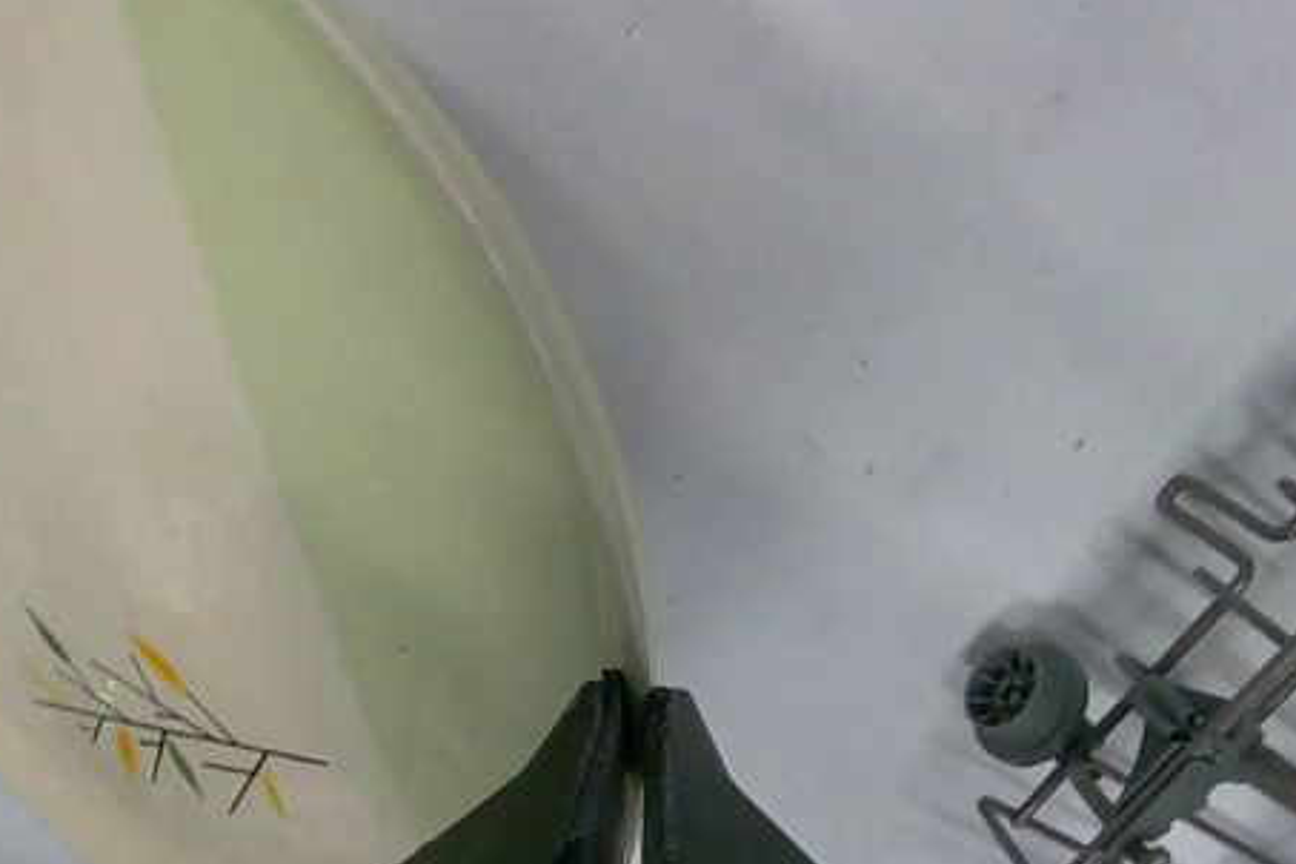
In this photo, of the small wheel and the larger cream plate, the more distant one is the small wheel.
The estimated width of the small wheel is 0.033 meters.
